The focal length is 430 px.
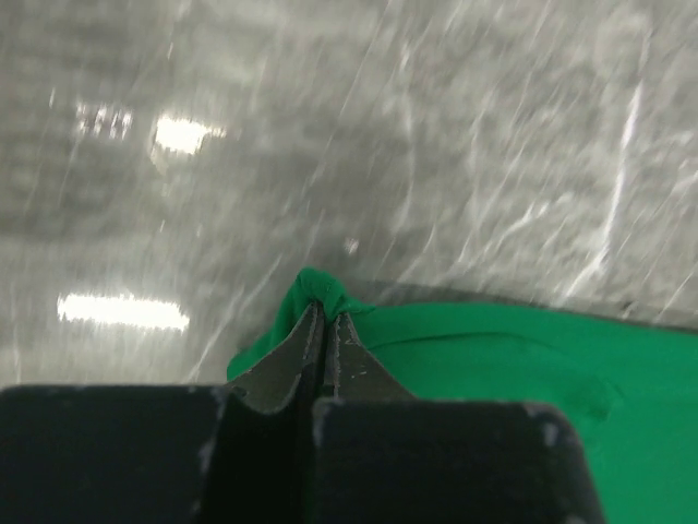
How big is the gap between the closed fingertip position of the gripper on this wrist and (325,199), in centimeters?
6.6

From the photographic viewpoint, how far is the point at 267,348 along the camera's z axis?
0.664 ft

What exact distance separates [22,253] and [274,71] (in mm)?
126

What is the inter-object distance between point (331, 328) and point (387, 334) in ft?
0.323

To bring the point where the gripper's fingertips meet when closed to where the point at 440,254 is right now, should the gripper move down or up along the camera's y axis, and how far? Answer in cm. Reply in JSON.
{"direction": "up", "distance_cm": 2.3}

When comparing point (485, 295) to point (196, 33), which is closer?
point (196, 33)

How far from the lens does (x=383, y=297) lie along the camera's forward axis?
213 mm

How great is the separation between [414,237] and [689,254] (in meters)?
0.181

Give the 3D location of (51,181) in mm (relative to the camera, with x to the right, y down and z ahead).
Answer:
(-117, -33, 167)

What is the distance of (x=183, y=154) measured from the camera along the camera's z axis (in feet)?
0.578

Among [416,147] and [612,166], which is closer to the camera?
[416,147]

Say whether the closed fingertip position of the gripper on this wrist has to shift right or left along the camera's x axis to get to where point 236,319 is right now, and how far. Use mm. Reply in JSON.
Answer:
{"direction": "left", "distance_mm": 46}

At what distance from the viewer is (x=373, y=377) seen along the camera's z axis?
0.086 meters

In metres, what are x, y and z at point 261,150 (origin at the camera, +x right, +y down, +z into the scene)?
(-0.037, -0.049, 0.183)

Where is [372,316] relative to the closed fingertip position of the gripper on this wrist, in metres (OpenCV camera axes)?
(0.018, 0.008, 0.063)

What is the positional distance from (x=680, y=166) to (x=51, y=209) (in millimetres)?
316

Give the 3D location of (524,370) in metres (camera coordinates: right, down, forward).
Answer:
(0.100, 0.060, 0.240)

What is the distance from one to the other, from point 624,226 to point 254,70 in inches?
8.42

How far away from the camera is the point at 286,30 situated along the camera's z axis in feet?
0.572

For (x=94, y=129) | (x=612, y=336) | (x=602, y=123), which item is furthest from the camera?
(x=612, y=336)

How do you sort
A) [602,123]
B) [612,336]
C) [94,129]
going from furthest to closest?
[612,336]
[602,123]
[94,129]

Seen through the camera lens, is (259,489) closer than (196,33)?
Yes

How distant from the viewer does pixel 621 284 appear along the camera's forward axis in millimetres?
249

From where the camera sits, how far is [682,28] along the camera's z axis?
21.8 cm

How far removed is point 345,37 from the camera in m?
0.180

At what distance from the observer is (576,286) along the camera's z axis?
0.241 metres

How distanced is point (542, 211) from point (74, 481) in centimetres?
23.4
